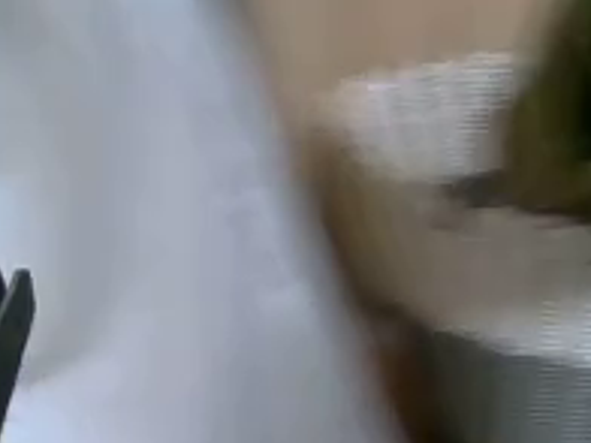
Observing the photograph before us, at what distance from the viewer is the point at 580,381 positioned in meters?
0.871

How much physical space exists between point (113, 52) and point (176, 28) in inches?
1.32

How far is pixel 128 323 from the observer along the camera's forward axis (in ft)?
2.030

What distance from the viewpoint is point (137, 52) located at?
501 millimetres

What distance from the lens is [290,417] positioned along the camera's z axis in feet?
2.299

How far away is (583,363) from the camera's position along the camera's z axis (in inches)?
33.87

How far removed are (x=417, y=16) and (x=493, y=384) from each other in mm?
485

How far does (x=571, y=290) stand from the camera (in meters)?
0.837

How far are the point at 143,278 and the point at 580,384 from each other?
1.498 feet

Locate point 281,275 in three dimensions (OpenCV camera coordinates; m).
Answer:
(-0.009, 0.035, 0.636)

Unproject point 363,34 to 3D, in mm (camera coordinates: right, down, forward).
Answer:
(76, -207, 1132)

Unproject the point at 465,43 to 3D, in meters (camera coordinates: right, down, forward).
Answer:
(0.219, -0.226, 1.291)

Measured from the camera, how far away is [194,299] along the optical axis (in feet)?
2.016

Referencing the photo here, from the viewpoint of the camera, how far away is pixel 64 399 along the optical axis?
2.099 ft

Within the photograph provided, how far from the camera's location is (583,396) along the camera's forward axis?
88.3 cm

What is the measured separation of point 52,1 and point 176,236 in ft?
0.544
